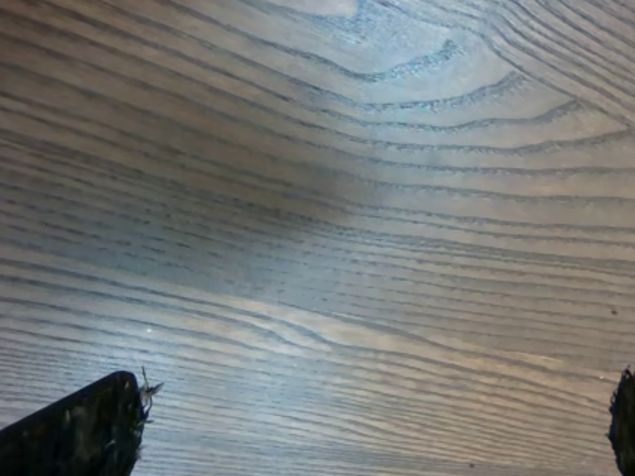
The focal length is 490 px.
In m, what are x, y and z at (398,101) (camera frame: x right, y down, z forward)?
(0.031, -0.051, 0.181)

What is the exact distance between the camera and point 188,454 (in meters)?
0.231

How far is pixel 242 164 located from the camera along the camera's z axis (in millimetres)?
183

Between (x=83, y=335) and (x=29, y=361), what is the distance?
22 millimetres

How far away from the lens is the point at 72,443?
0.264ft

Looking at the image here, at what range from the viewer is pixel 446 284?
0.215 meters

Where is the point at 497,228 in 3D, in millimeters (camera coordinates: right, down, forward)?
(80, -4, 208)

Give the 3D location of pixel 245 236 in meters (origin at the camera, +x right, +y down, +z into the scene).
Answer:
(-0.027, -0.001, 0.194)

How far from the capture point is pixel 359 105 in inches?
7.07

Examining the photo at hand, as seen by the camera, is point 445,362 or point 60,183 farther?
point 445,362

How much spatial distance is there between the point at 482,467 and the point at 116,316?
20.8 cm

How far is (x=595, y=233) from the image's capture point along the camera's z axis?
0.216 meters

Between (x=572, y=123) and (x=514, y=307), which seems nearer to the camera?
(x=572, y=123)

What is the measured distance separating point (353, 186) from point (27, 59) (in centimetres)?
11.3

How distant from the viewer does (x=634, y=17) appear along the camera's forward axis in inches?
7.03

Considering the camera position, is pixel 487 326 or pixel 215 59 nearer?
pixel 215 59

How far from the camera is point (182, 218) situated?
0.617ft

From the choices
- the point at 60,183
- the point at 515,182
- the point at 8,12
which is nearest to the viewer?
the point at 8,12

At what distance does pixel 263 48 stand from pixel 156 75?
0.118 feet

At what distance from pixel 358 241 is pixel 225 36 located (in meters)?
0.090

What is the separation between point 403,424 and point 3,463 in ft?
0.673

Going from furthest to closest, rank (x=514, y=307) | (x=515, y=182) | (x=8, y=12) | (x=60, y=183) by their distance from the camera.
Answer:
(x=514, y=307), (x=515, y=182), (x=60, y=183), (x=8, y=12)

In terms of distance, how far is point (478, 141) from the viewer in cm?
19.1
